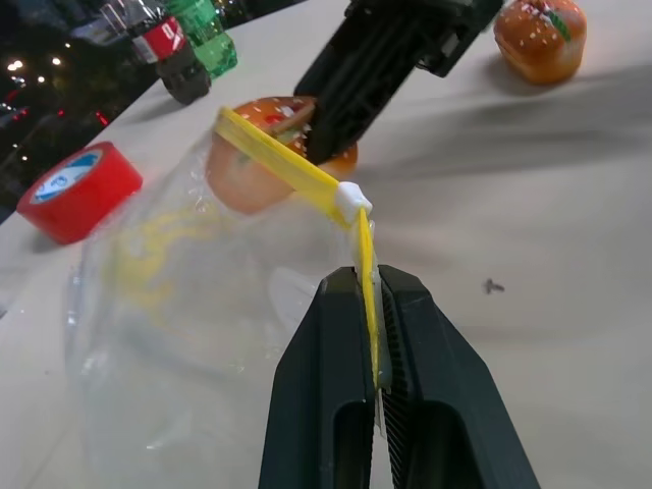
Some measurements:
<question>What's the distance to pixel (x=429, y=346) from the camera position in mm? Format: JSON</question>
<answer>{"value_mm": 66}</answer>
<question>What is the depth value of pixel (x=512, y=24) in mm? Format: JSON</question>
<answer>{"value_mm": 249}</answer>
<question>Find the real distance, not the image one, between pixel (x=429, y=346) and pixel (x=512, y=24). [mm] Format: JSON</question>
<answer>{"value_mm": 262}</answer>
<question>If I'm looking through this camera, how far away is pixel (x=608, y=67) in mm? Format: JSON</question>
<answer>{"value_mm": 233}</answer>
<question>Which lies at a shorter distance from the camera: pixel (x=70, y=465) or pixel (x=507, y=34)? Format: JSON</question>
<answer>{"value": "pixel (x=70, y=465)"}</answer>
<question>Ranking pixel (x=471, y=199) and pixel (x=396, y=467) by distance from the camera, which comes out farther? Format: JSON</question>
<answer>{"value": "pixel (x=471, y=199)"}</answer>
